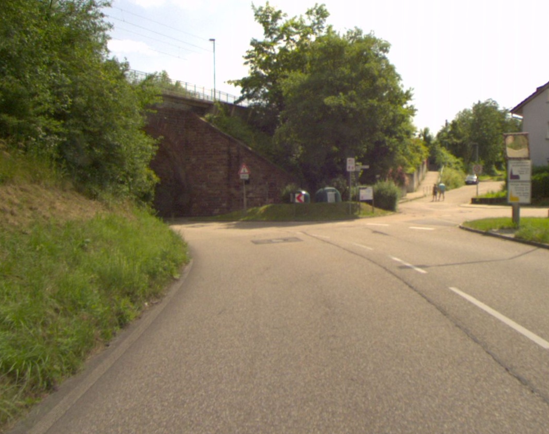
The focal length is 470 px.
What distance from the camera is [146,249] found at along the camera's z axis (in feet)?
34.9

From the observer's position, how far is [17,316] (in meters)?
4.93

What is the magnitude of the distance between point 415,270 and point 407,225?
444 inches

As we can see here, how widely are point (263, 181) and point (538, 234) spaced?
84.2 ft

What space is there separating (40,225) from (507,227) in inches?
549

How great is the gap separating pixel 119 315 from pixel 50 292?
83 cm

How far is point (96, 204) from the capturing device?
43.6 feet

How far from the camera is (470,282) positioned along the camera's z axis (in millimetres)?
7968

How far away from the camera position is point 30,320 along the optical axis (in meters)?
5.01

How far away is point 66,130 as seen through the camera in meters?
11.7

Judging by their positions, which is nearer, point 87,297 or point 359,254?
point 87,297

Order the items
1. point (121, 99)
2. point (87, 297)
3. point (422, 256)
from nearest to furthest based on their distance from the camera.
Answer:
point (87, 297)
point (422, 256)
point (121, 99)

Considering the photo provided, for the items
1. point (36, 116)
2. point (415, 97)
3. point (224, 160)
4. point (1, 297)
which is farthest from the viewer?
point (415, 97)

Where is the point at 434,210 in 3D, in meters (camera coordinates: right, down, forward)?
(10.27, -0.42, 29.09)

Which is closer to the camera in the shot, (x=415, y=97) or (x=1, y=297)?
(x=1, y=297)

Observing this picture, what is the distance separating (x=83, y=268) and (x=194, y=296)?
202cm

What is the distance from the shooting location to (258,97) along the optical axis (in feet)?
129

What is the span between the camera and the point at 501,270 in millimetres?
8924

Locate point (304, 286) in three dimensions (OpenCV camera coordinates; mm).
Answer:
(605, 1252, 8536)

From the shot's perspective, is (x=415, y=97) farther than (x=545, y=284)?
Yes

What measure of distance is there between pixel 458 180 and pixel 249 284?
58350 mm

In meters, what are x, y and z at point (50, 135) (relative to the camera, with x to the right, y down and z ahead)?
(-4.34, -1.62, 9.72)

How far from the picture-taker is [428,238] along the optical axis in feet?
50.5
